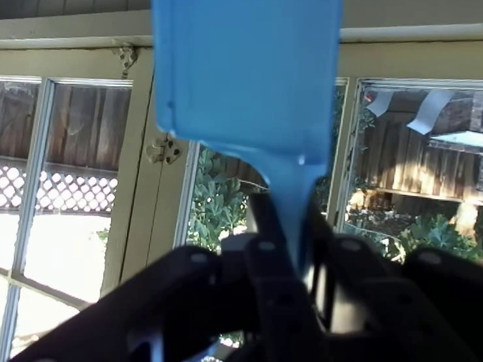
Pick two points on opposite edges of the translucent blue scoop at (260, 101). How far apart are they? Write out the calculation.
Real span ≈ 5.3 cm
Edges: (156, 101), (333, 101)
Apparent span = 333 − 156 = 177 px
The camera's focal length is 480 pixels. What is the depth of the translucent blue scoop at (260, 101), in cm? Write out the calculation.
Distance = focal length × real span ÷ apparent span = 480 × 5.3 ÷ 177 = 14.4 cm
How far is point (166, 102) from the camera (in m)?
0.148
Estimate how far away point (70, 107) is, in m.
0.994
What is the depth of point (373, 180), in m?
0.644
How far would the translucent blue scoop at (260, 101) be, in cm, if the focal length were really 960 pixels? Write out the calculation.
Distance = focal length × real span ÷ apparent span = 960 × 5.3 ÷ 177 = 28.7 cm
